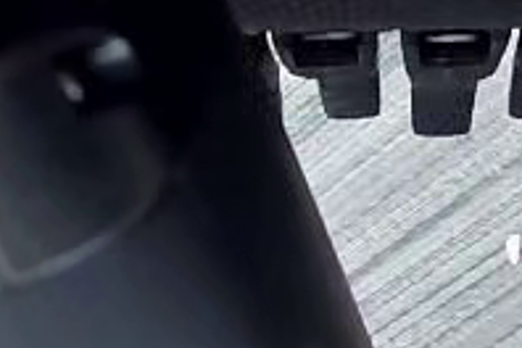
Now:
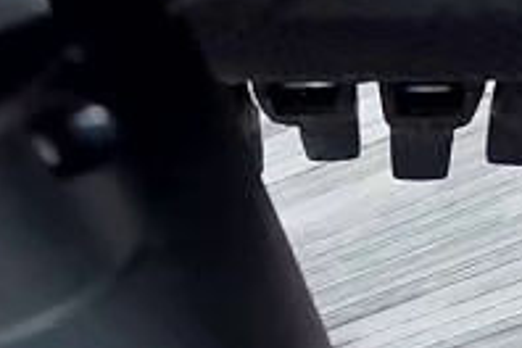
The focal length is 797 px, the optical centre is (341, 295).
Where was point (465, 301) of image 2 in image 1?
out of view
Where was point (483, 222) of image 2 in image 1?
out of view
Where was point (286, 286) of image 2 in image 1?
on the gripper
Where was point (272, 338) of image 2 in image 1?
on the gripper
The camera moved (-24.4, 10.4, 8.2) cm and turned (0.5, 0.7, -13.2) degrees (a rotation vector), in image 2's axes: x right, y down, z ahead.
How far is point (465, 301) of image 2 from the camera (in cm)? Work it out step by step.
In image 1: out of view, so can't triangulate
Depth ≈ 61.2 cm
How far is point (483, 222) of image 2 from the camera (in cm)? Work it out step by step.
In image 1: out of view, so can't triangulate
Depth ≈ 61.6 cm
